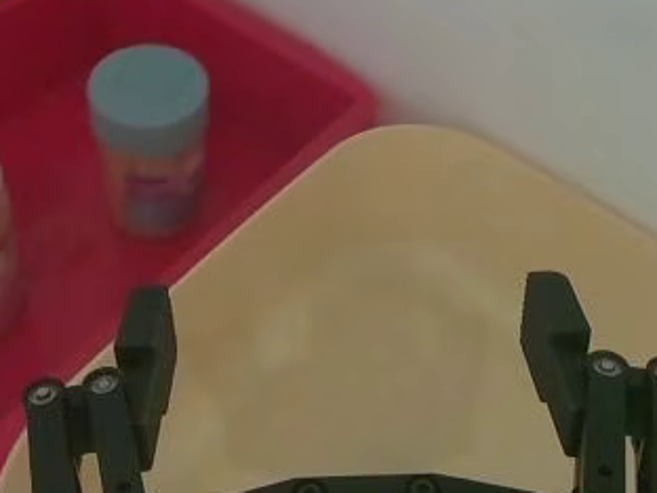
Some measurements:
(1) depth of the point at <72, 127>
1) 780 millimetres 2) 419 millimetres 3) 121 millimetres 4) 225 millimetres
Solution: 2
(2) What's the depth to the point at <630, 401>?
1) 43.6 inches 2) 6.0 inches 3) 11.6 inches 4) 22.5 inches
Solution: 2
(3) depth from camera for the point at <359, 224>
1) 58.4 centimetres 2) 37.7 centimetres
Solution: 2
